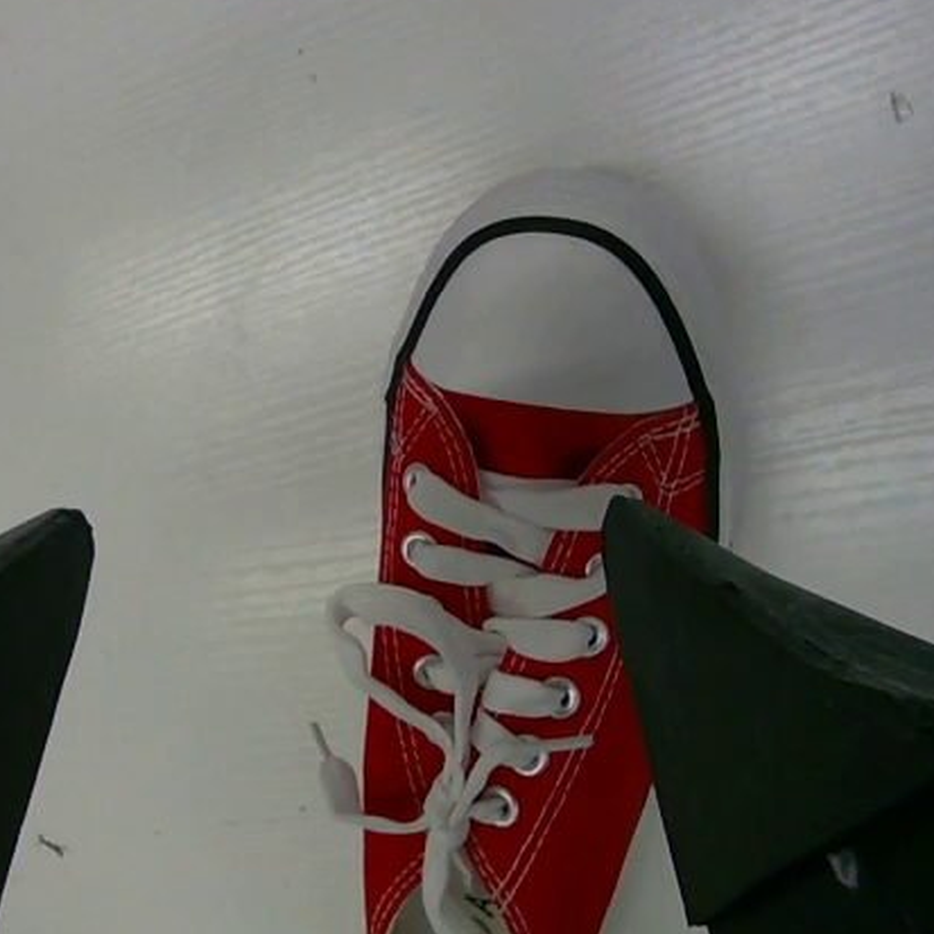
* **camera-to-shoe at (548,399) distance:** 7.9 inches.
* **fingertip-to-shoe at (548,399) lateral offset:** Right by 1.7 inches.
